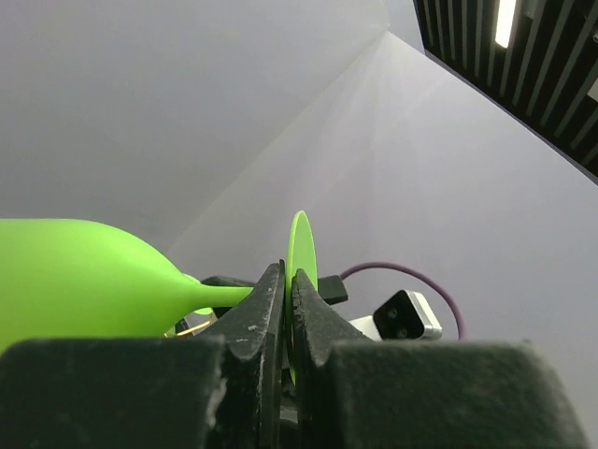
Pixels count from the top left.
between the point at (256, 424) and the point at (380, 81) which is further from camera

point at (380, 81)

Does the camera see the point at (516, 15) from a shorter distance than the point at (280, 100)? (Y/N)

N

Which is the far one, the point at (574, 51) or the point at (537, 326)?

point at (574, 51)

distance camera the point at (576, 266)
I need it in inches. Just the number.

27.1

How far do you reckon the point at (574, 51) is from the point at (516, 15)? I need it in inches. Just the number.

17.3

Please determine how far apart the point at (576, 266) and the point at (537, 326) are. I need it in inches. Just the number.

5.4

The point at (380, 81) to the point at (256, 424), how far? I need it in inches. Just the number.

39.3

